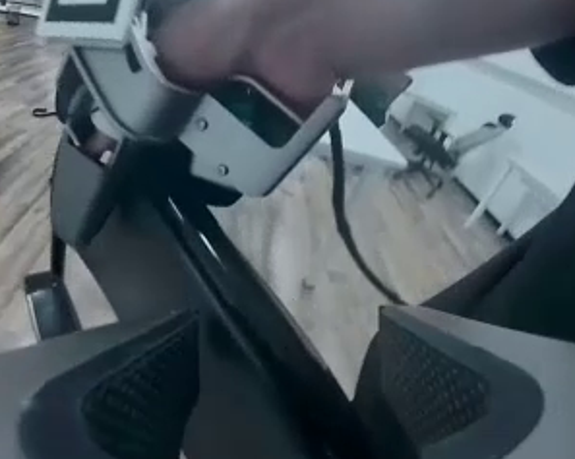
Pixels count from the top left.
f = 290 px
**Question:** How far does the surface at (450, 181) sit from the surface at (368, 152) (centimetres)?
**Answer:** approx 280.7 cm

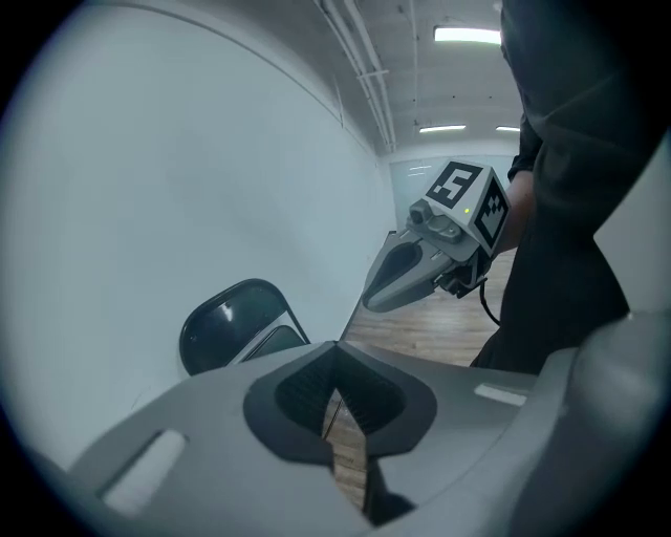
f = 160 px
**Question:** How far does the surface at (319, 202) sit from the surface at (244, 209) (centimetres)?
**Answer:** approx 60.8 cm

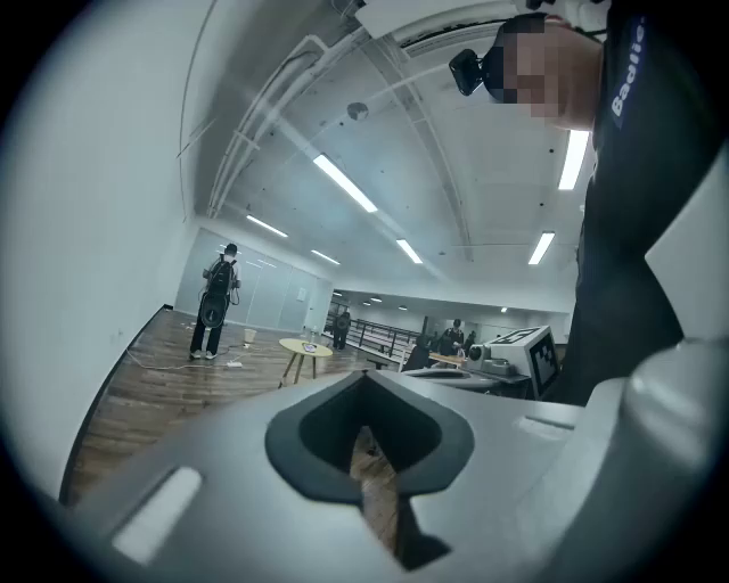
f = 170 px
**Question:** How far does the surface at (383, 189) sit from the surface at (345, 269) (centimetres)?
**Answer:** approx 386.0 cm

